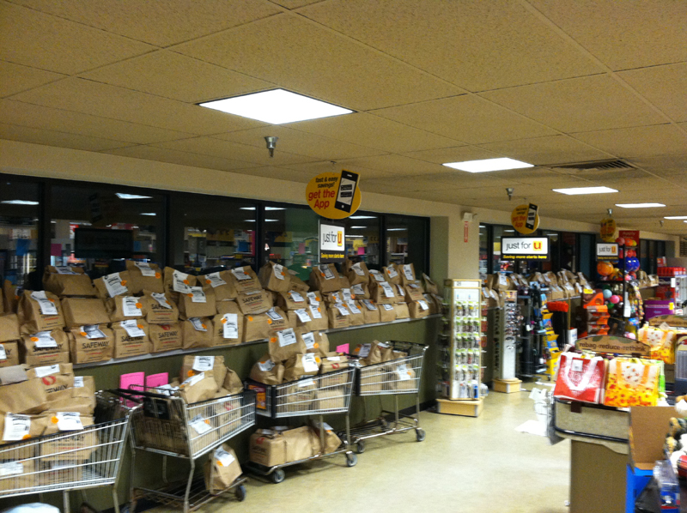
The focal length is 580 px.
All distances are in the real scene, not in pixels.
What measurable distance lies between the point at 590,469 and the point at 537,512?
87 centimetres

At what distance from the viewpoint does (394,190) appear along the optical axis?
718 cm

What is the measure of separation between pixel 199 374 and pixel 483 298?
213 inches

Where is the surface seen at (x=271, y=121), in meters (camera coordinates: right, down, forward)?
(-0.44, -0.82, 3.55)

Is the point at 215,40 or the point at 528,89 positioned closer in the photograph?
the point at 215,40

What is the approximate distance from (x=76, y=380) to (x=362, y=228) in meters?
4.40

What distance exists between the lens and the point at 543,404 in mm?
3887

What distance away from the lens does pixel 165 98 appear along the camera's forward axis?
3041 millimetres

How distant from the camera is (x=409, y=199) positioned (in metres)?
8.02

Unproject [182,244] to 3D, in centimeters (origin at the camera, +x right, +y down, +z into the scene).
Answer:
(-151, -12, 546)

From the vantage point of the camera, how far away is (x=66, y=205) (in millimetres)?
4664

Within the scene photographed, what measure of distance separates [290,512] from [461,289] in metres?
4.01

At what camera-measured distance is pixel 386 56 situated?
2.39 meters

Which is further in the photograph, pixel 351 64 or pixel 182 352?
pixel 182 352

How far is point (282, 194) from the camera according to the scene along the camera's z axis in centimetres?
625

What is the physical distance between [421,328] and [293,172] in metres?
3.08

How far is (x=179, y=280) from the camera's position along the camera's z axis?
16.4ft

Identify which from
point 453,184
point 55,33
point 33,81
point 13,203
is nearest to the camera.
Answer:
point 55,33

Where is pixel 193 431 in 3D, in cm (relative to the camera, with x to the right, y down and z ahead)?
(-107, 126, 418)

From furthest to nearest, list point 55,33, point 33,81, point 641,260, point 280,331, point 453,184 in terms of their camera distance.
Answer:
point 641,260, point 453,184, point 280,331, point 33,81, point 55,33

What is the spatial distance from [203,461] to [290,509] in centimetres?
99

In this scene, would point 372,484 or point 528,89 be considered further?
point 372,484

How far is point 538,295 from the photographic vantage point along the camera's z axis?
9.66m
